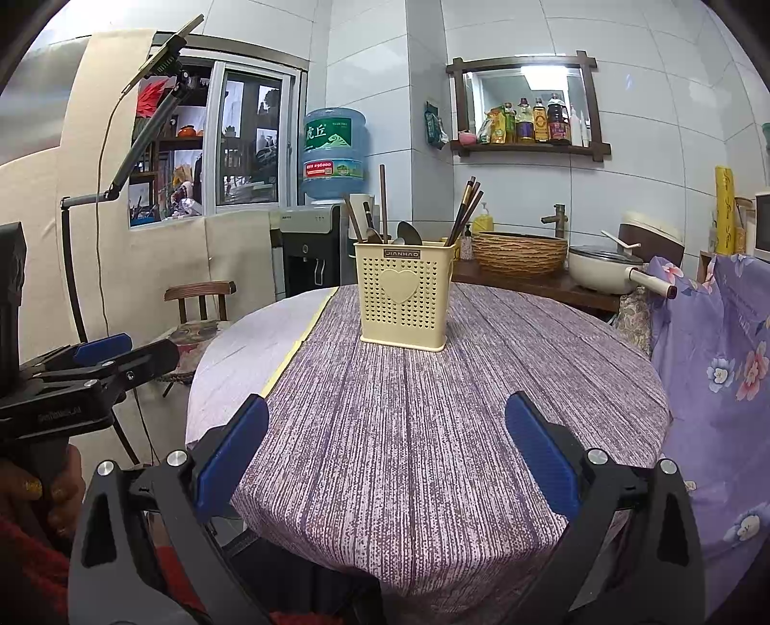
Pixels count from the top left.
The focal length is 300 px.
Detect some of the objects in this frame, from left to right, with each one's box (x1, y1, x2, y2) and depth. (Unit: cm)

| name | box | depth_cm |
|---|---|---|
| black water dispenser | [280, 203, 341, 297] | 105.4 |
| blue water bottle | [301, 108, 369, 200] | 98.2 |
| beige plastic utensil basket | [355, 242, 455, 351] | 41.2 |
| black spoon | [397, 221, 423, 246] | 42.3 |
| wood framed mirror | [446, 50, 611, 162] | 109.9 |
| yellow soap bottle | [471, 201, 494, 235] | 125.7 |
| brown woven basket | [472, 232, 568, 276] | 89.2 |
| bronze faucet | [541, 204, 568, 238] | 102.4 |
| white cooking pot | [567, 246, 677, 299] | 69.7 |

